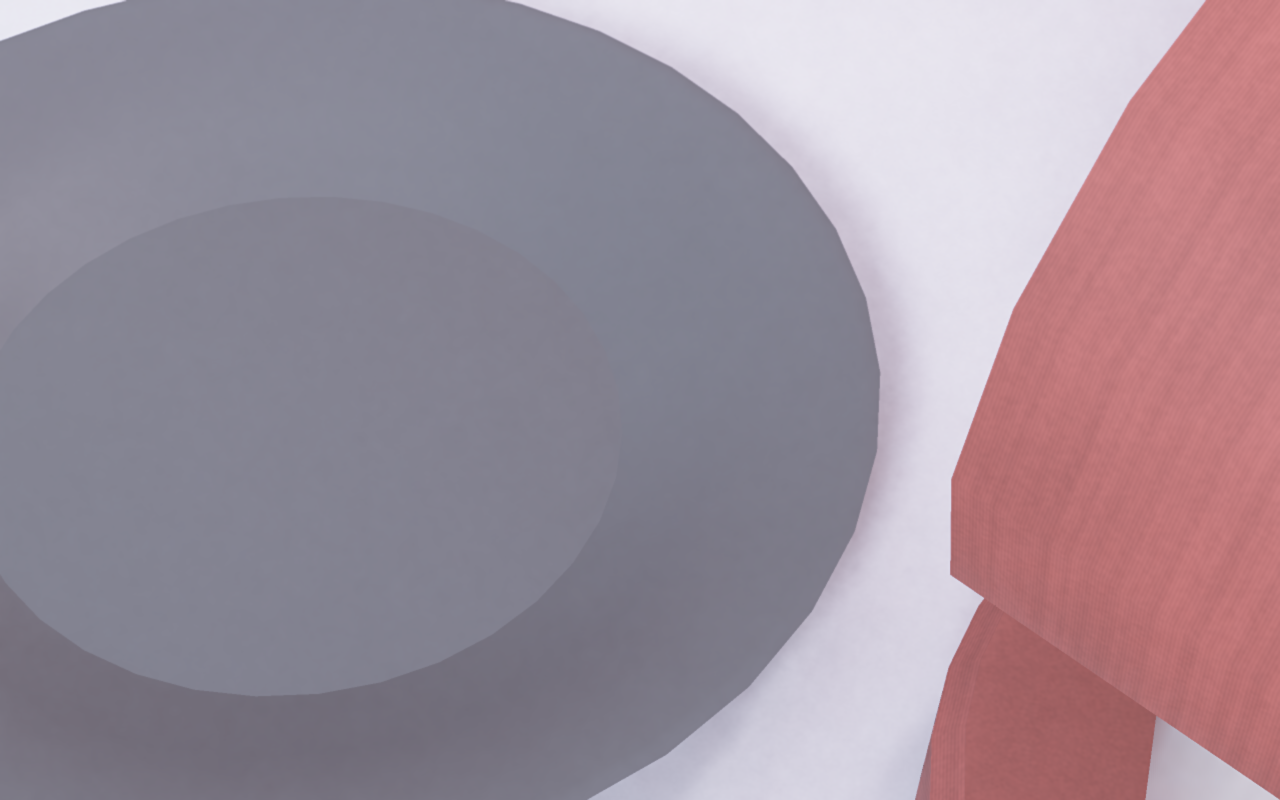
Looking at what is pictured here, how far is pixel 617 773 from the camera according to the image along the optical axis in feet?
0.984

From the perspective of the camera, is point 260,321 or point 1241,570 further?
point 260,321

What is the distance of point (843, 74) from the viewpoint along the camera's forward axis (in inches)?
16.93

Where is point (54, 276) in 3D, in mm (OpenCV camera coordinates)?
(-101, -21, 380)

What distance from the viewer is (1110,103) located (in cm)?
42.7

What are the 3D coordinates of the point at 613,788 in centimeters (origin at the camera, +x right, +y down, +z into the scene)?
(-0.4, 5.7, 32.3)

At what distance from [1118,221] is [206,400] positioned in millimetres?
195

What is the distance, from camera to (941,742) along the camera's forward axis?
293 millimetres

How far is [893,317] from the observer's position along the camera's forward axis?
388 mm

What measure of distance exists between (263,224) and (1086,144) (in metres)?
0.156

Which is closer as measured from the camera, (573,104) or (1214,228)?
(1214,228)

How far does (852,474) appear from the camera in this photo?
336mm

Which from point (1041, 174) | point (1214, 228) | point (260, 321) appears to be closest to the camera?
point (1214, 228)

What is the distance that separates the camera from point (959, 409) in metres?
0.374

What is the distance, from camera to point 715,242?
0.377 metres

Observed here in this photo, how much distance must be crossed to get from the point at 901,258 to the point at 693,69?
0.205 ft

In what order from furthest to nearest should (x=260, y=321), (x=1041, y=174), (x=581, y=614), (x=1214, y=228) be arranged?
(x=1041, y=174) > (x=260, y=321) > (x=581, y=614) > (x=1214, y=228)

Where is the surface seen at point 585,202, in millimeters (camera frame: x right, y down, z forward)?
(-10, -35, 390)

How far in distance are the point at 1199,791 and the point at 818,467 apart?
0.092 m

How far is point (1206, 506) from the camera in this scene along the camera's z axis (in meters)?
0.209

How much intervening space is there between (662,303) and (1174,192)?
0.575 ft

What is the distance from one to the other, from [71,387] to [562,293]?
8.5 centimetres

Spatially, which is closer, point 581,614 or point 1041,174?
point 581,614
